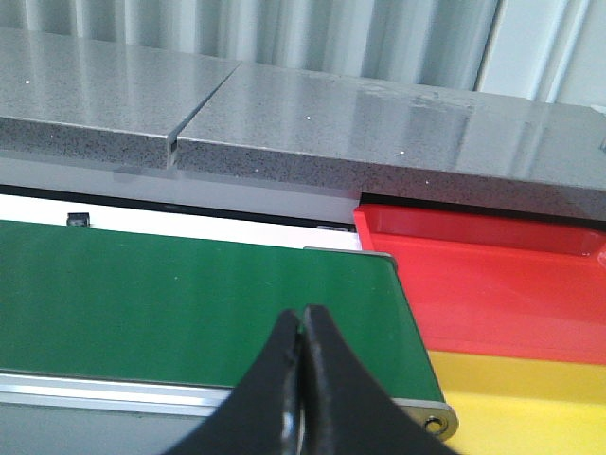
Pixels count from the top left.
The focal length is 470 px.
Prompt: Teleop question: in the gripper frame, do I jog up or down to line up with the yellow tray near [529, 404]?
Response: Down

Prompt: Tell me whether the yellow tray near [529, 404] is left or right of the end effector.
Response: Right

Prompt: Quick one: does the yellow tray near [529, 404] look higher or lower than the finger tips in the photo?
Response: Lower

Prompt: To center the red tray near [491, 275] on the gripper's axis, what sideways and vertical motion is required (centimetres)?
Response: 20 centimetres to the right, 17 centimetres down

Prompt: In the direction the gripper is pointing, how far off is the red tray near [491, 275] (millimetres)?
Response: ~362 millimetres

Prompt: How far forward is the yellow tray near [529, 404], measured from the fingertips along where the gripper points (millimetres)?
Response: ~180 millimetres

